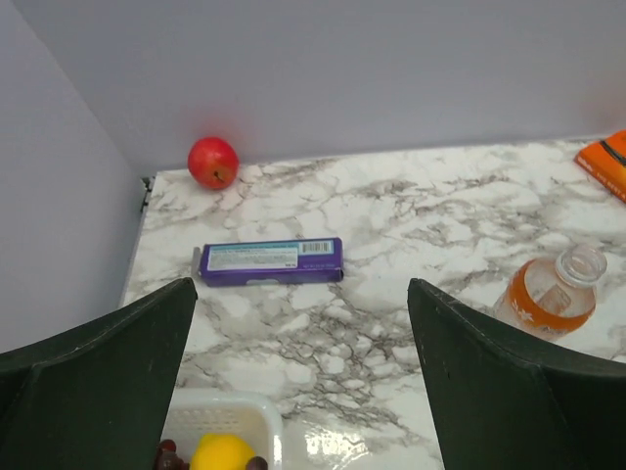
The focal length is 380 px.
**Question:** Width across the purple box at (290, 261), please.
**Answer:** 5.5 centimeters.

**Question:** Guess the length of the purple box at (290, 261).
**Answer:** 19.0 centimeters.

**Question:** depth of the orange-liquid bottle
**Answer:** 30.0 centimeters.

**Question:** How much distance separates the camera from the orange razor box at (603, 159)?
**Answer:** 57.4 centimeters.

